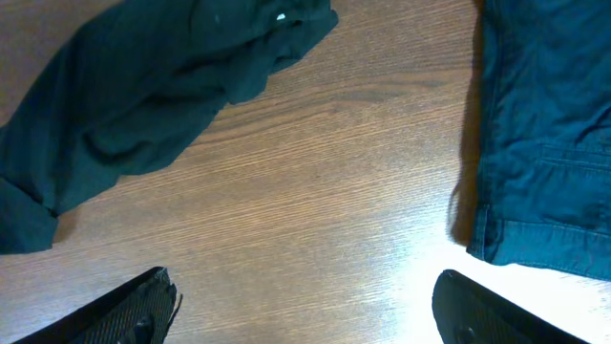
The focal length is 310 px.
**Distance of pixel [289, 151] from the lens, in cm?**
29.1

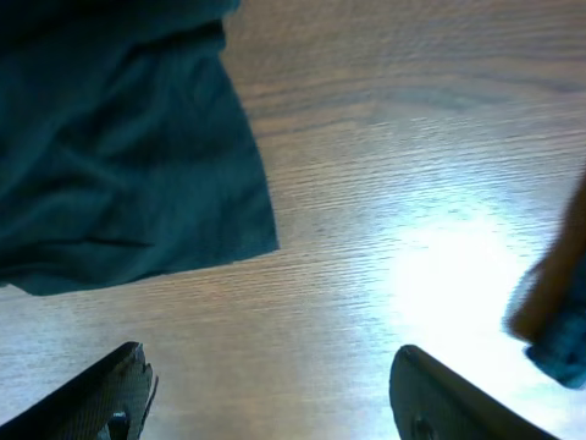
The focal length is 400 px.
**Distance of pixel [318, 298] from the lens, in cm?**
23.7

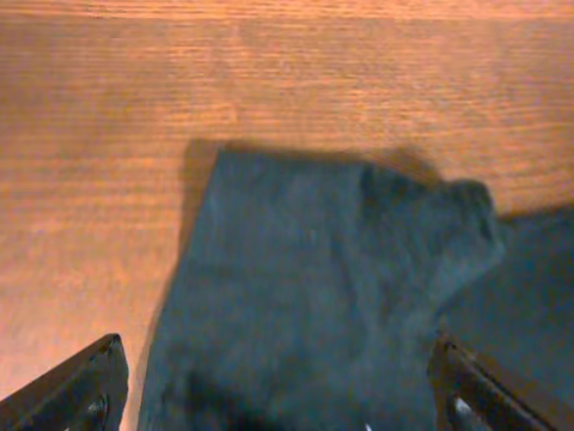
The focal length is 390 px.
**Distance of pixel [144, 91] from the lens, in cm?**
19.1

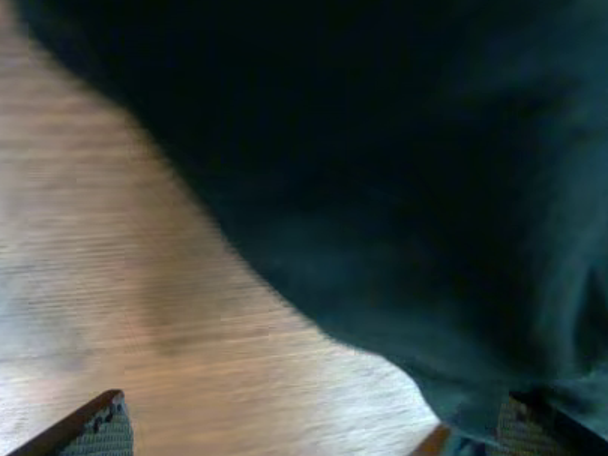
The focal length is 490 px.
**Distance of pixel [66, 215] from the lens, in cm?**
8.3

